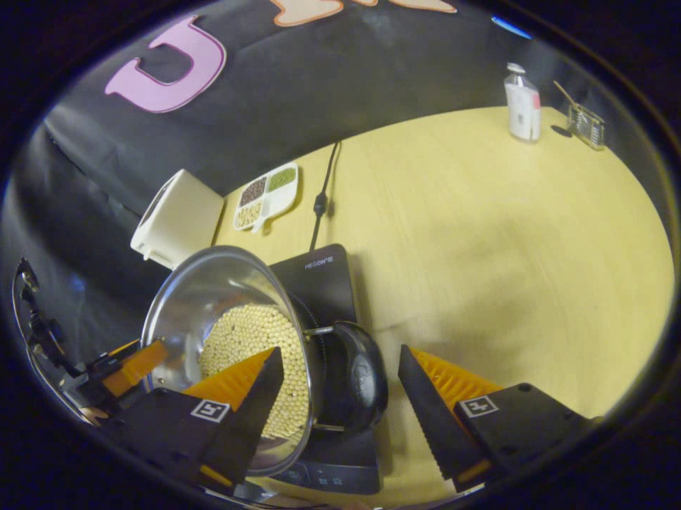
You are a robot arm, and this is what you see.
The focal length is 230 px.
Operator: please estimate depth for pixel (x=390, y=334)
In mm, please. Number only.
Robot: 225
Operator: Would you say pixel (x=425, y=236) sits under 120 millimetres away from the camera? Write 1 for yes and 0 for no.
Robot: 0
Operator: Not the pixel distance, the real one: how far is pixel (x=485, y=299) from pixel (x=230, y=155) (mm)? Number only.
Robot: 542
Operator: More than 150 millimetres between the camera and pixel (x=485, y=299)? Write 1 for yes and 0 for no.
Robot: 1
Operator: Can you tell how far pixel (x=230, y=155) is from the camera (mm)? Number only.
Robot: 416
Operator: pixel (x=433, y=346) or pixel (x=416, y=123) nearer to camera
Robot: pixel (x=433, y=346)
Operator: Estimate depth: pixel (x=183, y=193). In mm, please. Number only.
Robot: 387
